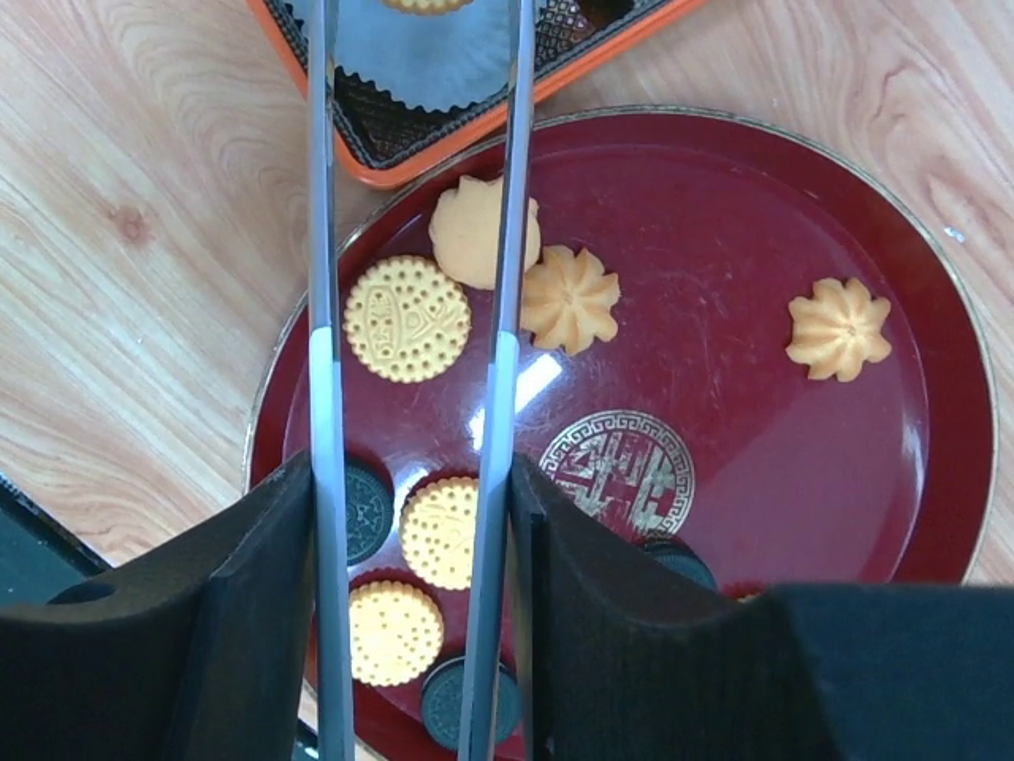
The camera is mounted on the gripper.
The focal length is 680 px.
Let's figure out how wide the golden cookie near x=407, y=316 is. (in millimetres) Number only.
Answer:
48
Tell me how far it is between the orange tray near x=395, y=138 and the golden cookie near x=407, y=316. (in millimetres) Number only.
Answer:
66
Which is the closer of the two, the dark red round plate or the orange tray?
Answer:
orange tray
